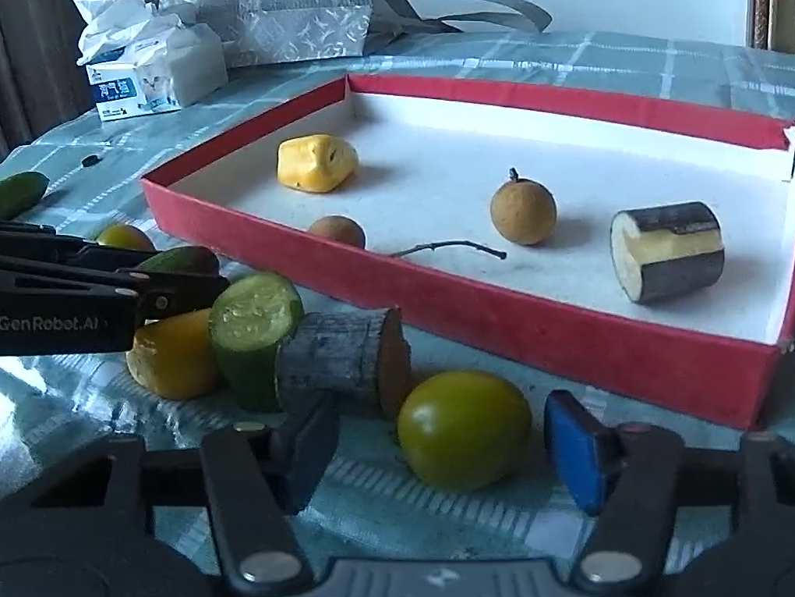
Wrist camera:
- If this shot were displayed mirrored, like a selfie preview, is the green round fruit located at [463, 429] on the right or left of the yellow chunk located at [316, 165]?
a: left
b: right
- a
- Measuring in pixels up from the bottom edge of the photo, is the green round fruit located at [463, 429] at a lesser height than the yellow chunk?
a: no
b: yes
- b
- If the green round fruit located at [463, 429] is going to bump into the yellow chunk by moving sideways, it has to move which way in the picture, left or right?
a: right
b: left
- b
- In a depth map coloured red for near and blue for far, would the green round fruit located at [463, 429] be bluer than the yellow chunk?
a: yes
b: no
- b
